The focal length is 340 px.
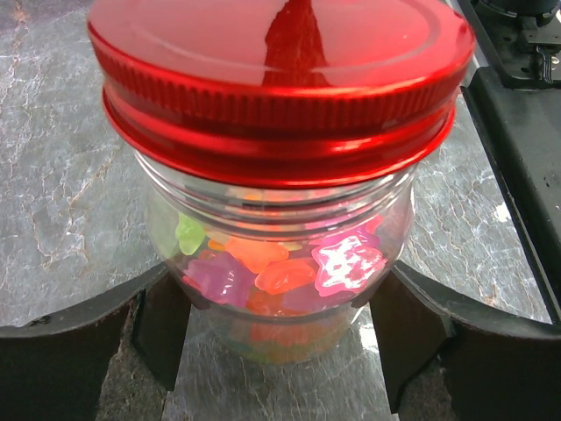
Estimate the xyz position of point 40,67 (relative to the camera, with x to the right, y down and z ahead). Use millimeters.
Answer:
(-190, -111, 263)

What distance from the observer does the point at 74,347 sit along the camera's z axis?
62 millimetres

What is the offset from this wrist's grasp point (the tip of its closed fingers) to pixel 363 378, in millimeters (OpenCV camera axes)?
(36, 55, 1)

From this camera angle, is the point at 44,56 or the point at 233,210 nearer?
the point at 233,210

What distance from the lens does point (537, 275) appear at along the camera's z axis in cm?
18.1

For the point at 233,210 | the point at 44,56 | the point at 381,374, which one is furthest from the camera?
the point at 44,56

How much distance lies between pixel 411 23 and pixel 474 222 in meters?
0.164

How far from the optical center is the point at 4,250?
0.181 m

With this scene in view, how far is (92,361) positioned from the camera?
0.067m

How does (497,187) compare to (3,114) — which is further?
(3,114)

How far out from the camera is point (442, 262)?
0.593 feet

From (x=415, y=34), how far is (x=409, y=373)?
8.5 centimetres

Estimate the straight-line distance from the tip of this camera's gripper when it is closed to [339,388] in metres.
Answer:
0.063

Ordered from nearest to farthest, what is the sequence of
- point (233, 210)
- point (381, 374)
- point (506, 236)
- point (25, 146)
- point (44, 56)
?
point (233, 210) → point (381, 374) → point (506, 236) → point (25, 146) → point (44, 56)

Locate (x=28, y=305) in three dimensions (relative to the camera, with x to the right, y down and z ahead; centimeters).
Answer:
(-12.5, 4.6, 16.6)

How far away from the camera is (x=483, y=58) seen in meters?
0.278

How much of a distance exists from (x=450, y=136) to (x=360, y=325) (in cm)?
14.6

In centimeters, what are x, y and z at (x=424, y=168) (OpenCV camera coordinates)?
(8.7, -2.7, 21.4)

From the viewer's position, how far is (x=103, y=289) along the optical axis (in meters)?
0.170

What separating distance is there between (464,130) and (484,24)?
0.124 metres

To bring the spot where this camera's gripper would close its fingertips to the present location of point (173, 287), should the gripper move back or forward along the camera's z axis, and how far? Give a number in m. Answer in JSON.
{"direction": "back", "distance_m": 0.035}

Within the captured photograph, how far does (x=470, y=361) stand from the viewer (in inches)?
2.52

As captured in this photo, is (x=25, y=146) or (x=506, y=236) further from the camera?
(x=25, y=146)

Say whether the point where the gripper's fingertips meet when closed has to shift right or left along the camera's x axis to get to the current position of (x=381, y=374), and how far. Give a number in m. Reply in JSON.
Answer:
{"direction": "right", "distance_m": 0.044}

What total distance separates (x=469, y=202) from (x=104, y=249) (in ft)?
0.681

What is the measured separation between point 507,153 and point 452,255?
0.098 meters

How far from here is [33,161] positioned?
0.213m
